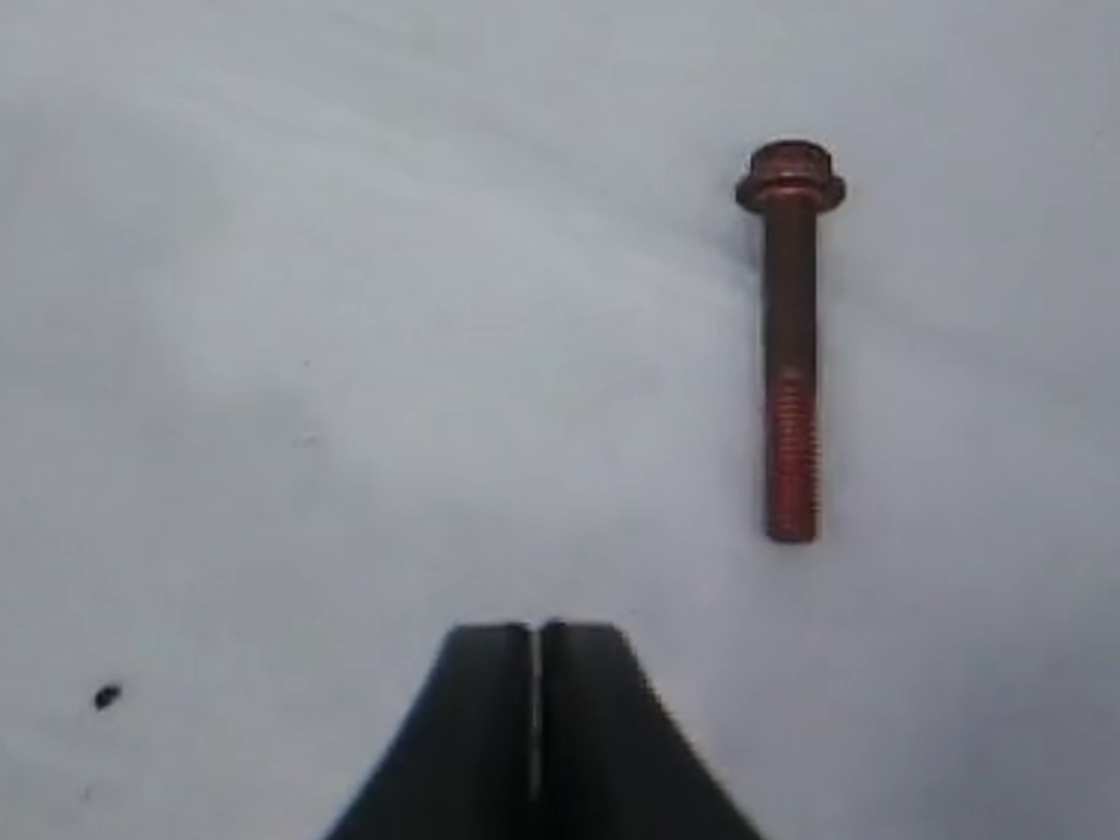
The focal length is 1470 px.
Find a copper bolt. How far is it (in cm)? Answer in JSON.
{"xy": [787, 350], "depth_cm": 27.5}
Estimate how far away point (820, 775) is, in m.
0.257
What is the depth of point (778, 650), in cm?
26.5
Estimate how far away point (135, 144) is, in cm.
29.3
